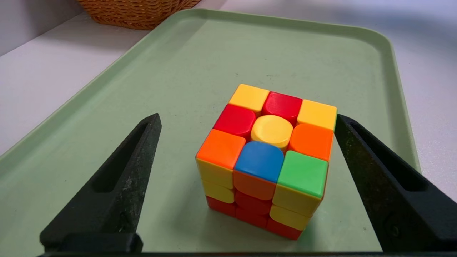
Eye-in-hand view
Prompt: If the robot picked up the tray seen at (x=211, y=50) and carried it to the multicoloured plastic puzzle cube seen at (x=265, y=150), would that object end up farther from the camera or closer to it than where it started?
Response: Closer

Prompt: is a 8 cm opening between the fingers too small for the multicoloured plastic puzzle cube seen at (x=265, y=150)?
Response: No

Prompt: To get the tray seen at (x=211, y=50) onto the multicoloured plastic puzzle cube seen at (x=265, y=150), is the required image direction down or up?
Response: Down

